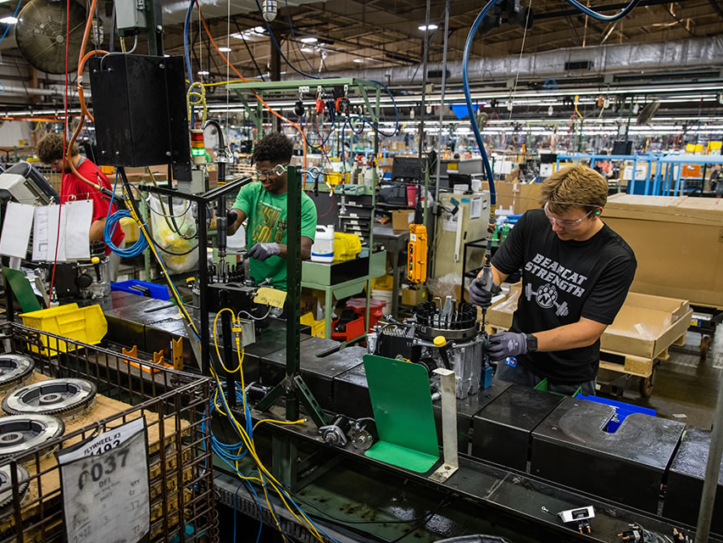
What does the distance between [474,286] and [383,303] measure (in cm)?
281

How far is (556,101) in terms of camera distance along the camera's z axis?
22.5ft

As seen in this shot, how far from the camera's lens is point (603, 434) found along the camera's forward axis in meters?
1.25

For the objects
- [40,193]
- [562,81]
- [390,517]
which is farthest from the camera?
[562,81]

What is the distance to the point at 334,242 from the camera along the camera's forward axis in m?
3.67

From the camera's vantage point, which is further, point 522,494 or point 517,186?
point 517,186

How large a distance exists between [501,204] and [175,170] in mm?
5971

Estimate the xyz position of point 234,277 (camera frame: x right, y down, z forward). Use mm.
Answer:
(-414, 18, 1756)

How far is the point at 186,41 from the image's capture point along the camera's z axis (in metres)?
1.89

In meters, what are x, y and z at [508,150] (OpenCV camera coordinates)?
(3.88, -3.18, 13.96)

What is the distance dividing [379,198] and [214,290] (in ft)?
14.7

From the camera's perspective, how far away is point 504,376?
2.02 meters

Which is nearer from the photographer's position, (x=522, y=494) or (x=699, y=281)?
(x=522, y=494)

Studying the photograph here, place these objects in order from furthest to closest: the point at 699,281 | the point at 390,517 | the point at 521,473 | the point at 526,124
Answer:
the point at 526,124, the point at 699,281, the point at 390,517, the point at 521,473

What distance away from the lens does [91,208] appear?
1.62 metres

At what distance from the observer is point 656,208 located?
3322mm

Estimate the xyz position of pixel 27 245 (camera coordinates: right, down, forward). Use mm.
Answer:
(-1036, -80, 1689)

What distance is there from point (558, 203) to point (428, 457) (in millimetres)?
884

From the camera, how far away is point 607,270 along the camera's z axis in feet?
5.47

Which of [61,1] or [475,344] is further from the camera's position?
[61,1]

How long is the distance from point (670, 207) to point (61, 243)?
3.37 meters

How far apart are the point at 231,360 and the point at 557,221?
1090 millimetres

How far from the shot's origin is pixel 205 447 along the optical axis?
1035 mm
